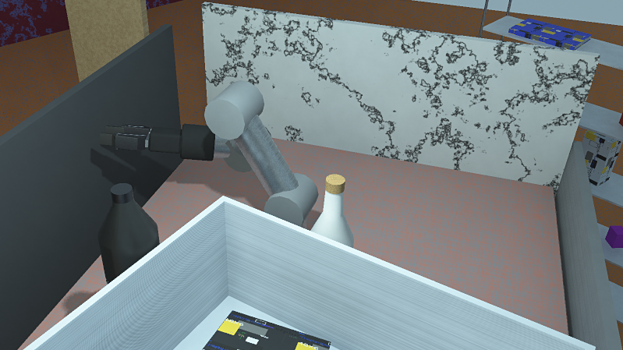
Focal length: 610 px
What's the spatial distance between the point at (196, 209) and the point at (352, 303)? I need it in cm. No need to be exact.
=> 52 cm
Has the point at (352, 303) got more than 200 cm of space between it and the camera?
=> Nope
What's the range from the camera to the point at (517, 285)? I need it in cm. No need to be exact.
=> 120 cm
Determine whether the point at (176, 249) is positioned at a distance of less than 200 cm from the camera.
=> Yep
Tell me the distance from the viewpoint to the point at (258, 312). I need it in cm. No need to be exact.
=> 110 cm
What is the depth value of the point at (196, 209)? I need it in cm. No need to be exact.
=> 136 cm
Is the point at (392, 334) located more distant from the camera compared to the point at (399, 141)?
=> Nope
